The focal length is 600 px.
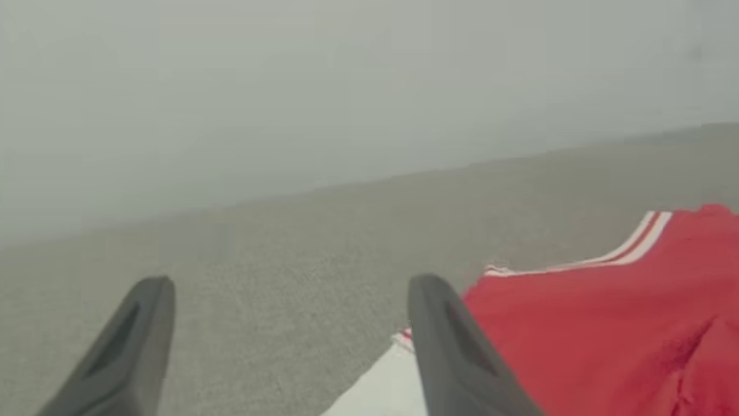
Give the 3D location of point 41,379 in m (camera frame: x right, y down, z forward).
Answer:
(-0.161, 0.084, 0.272)

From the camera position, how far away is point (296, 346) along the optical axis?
0.302 m

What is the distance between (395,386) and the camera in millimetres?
279

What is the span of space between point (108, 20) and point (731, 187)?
1.681 ft

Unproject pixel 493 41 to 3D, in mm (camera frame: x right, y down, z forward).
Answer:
(128, -172, 651)

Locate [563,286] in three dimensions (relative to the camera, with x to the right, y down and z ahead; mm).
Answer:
(106, 44, 337)

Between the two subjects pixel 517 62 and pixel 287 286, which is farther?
pixel 517 62

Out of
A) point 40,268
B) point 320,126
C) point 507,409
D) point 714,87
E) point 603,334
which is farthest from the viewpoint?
point 714,87

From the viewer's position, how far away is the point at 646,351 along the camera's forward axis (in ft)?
0.946

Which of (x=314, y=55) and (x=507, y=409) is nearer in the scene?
(x=507, y=409)

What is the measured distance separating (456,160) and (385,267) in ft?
1.187

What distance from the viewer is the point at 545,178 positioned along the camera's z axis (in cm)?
49.0

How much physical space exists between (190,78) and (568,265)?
35.1 centimetres

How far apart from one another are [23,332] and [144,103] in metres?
0.270

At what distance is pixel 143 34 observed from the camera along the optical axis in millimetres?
492

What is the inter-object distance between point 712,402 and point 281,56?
43.5cm

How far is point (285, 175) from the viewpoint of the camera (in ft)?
2.025

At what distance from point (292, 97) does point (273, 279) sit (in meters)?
0.272

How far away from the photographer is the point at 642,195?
46.9cm

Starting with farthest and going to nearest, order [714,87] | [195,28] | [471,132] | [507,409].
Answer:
1. [714,87]
2. [471,132]
3. [195,28]
4. [507,409]

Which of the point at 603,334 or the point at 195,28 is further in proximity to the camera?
the point at 195,28

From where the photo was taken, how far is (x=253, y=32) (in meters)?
0.532

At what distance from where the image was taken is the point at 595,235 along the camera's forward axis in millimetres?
412
